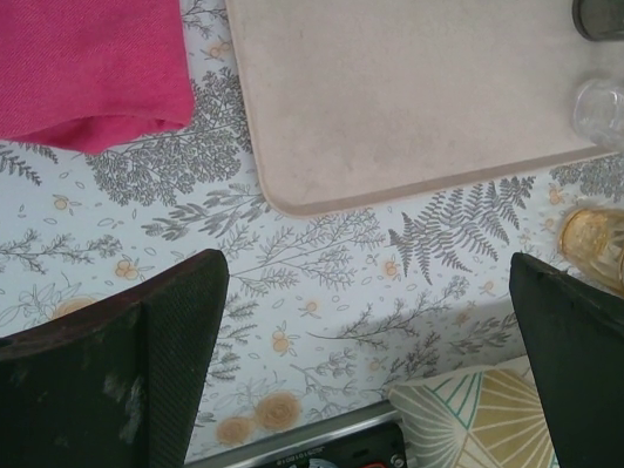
To centre the pale pink-beige rectangular tray seen at (412, 55) in the shot, which way should the camera pan, left or right?
right
Of the two sideways gaps around the patterned pillow seen at (475, 427), is the gap to the left border the smaller one?
no
